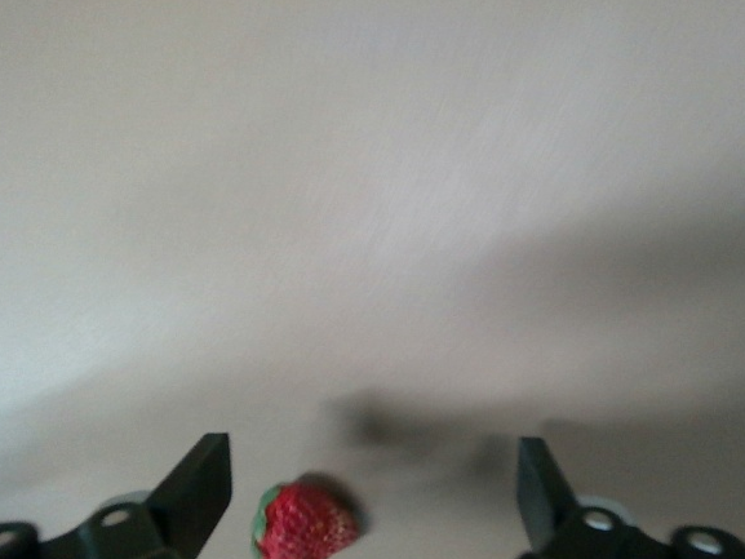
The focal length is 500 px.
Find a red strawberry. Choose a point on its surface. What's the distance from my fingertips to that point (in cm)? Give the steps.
Where the fingertips would meet: pixel (379, 448), depth ≈ 16.4 cm
Red strawberry: pixel (304, 519), depth ≈ 19.5 cm
Ahead = object depth - fingertip depth = 19.5 - 16.4 = 3.1 cm
Right of the fingertips ≈ -3.2 cm
Down from the fingertips ≈ 3.9 cm
Total distance = √(ahead² + right² + down²) = √(3.1² + (-3.2)² + 3.9²) = 5.9 cm
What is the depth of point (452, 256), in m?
0.175
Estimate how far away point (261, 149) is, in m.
0.198
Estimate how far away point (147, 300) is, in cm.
22.8
